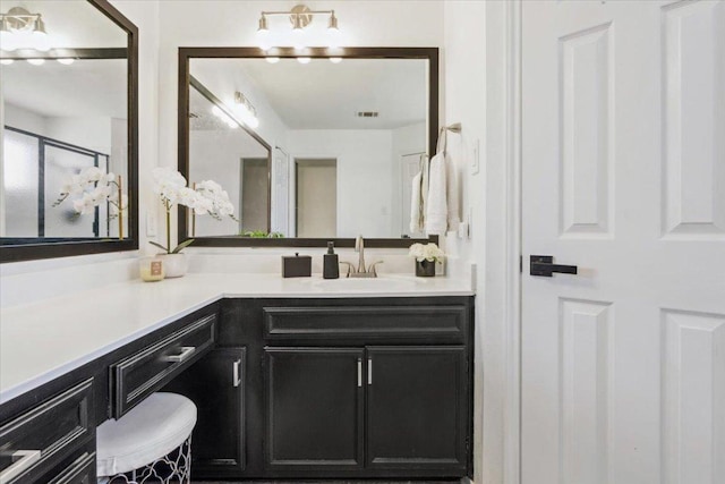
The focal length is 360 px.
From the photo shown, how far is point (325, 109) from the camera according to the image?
2.13 meters

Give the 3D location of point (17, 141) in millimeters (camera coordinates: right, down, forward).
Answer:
(-1146, -335, 1187)

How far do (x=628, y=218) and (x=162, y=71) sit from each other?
2395 mm

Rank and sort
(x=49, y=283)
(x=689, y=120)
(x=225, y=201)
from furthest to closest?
1. (x=225, y=201)
2. (x=49, y=283)
3. (x=689, y=120)

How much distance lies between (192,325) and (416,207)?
1261mm

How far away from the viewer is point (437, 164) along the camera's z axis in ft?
5.90

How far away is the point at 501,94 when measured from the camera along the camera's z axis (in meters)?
1.35

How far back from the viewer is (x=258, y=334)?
4.93 ft

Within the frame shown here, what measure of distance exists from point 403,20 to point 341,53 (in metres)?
0.41

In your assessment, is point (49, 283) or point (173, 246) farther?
point (173, 246)

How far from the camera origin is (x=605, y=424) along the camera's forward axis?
1168mm

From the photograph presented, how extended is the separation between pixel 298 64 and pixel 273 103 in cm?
27

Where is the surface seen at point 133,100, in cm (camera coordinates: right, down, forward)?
(-117, -72, 182)

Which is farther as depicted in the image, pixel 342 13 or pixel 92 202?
pixel 342 13

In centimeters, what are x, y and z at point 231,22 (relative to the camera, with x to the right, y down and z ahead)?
(-76, -128, 208)

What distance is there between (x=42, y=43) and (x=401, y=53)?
64.1 inches

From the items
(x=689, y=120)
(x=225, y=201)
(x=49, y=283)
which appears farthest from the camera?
(x=225, y=201)

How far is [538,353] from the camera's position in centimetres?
129

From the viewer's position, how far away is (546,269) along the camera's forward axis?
125 centimetres

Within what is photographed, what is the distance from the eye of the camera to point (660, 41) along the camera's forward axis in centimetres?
106

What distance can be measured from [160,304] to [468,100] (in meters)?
1.52

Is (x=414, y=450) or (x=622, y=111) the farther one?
(x=414, y=450)

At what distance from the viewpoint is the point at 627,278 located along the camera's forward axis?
3.65 ft
